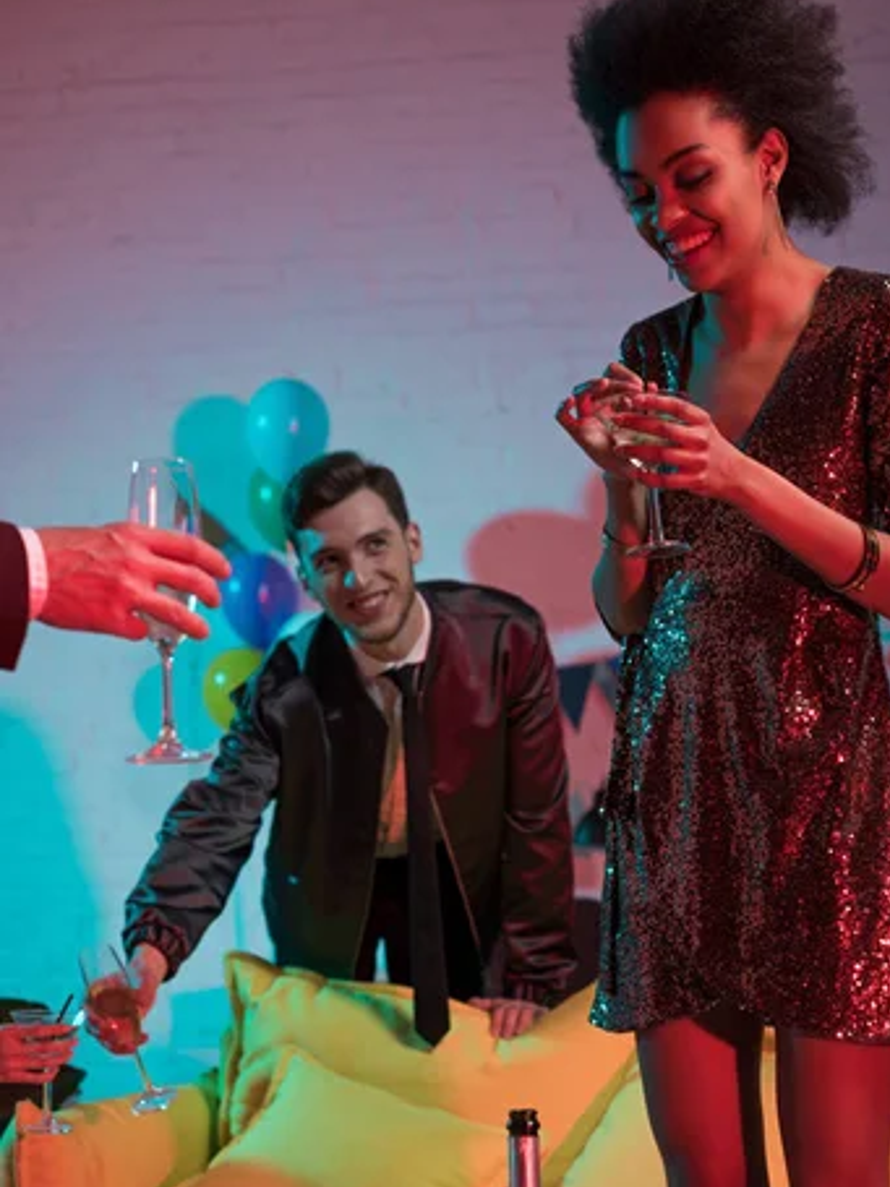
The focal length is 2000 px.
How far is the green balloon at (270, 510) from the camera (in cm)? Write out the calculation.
Edge pixels: (267, 475), (271, 548)
Actual span ≈ 16.2 cm
Span in pixels = √((271 - 267)² + (548 - 475)²) = 73 px
Depth = focal length · actual span / span in pixels = 2000 · 16.2 / 73 = 443.8 cm
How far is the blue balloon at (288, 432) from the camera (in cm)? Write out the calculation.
Edge pixels: (284, 378), (284, 485)
Actual span ≈ 23.7 cm
Span in pixels = 485 - 378 = 107 px
Depth = focal length · actual span / span in pixels = 2000 · 23.7 / 107 = 443.0 cm
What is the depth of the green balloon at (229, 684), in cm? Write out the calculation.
Edge pixels: (251, 648), (213, 722)
Actual span ≈ 18.2 cm
Span in pixels = √((251 - 213)² + (722 - 648)²) = 83 px
Depth = focal length · actual span / span in pixels = 2000 · 18.2 / 83 = 438.6 cm
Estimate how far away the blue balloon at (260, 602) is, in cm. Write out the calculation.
Edge pixels: (263, 552), (263, 652)
Actual span ≈ 22.4 cm
Span in pixels = 652 - 552 = 100 px
Depth = focal length · actual span / span in pixels = 2000 · 22.4 / 100 = 448.0 cm
